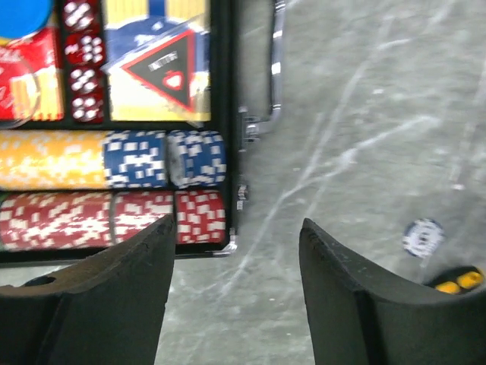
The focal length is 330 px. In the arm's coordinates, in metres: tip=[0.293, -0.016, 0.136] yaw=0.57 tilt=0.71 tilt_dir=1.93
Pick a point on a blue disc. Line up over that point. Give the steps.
Blue disc: at (11, 19)
Going straight down, the gripper lands at: (220, 185)
Offset right in the image ≈ -0.122 m
Offset up in the image ≈ 0.102 m
Image right, in the arm's axes = (cos(yaw), sin(yaw)) = (cos(0.57), sin(0.57)) = (0.842, 0.540)
Image up, in the arm's axes = (-sin(yaw), cos(yaw)) = (-0.540, 0.842)
Move = offset right · image right + offset up · image up = -0.122 · (0.842, 0.540) + 0.102 · (-0.540, 0.842) = (-0.158, 0.020) m
Target = tip + move = (0.293, -0.016) + (-0.158, 0.020) = (0.135, 0.004) m
Length of the move = √((-0.158)² + 0.020²) = 0.159 m
Already lined up (within 0.02 m)? 0.159 ≥ 0.02, so no
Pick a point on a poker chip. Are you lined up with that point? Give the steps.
Poker chip: at (132, 147)
Going straight down, the gripper lands at: (220, 185)
Offset right in the image ≈ -0.058 m
Offset up in the image ≈ 0.028 m
Image right, in the arm's axes = (cos(yaw), sin(yaw)) = (cos(0.57), sin(0.57)) = (0.842, 0.540)
Image up, in the arm's axes = (-sin(yaw), cos(yaw)) = (-0.540, 0.842)
Move = offset right · image right + offset up · image up = -0.058 · (0.842, 0.540) + 0.028 · (-0.540, 0.842) = (-0.064, -0.008) m
Target = tip + move = (0.293, -0.016) + (-0.064, -0.008) = (0.229, -0.024) m
Length of the move = √((-0.064)² + (-0.008)²) = 0.064 m
Lined up (within 0.02 m)? 0.064 ≥ 0.02, so no
